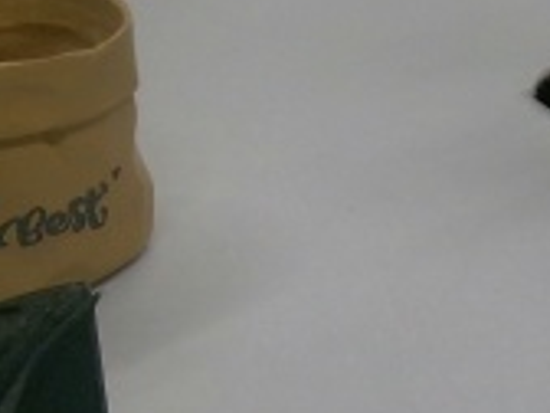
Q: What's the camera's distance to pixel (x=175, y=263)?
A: 24.3 centimeters
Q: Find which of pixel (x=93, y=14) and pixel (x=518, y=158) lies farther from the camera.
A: Pixel (x=518, y=158)
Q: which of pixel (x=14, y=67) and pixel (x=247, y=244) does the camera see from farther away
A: Pixel (x=247, y=244)
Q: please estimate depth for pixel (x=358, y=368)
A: 20.7 centimeters
